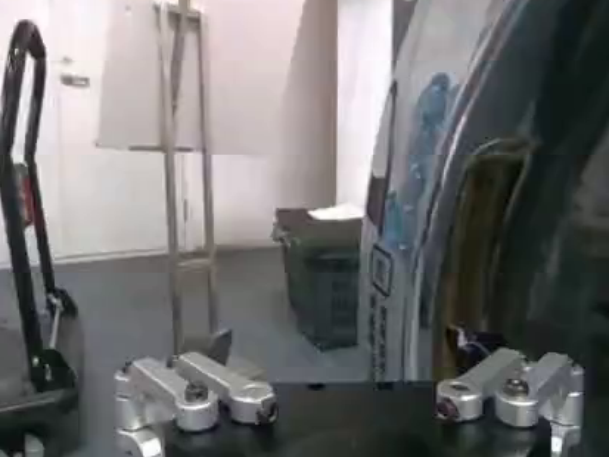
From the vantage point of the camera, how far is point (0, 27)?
2636 millimetres

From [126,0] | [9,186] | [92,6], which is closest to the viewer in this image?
[9,186]

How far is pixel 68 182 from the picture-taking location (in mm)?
2876

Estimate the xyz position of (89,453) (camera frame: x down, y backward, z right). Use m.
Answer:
(0.489, -1.075, -0.468)

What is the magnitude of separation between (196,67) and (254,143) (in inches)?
11.05

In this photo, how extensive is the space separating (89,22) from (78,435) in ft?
8.195

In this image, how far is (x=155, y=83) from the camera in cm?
135.1

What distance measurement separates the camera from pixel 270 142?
1556 millimetres

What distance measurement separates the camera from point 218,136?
1.467m

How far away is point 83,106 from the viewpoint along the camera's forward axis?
2.857 m

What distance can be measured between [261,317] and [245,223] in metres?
1.334

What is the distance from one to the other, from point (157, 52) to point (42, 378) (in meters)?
0.869

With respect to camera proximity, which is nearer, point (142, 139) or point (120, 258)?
point (142, 139)

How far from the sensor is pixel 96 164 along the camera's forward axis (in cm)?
293.4

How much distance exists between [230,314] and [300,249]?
0.598m

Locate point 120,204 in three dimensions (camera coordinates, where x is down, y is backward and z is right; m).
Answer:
(-0.150, -3.032, -1.132)

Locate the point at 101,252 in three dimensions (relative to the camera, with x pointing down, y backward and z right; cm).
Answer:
(14.9, -302.1, -124.4)

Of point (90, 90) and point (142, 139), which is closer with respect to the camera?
point (142, 139)

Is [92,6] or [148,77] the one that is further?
[92,6]

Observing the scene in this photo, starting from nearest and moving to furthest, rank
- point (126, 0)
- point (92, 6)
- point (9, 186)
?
point (9, 186)
point (126, 0)
point (92, 6)

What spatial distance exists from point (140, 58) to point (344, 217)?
0.773 meters

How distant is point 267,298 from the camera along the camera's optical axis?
2166mm

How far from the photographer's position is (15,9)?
2.659 meters
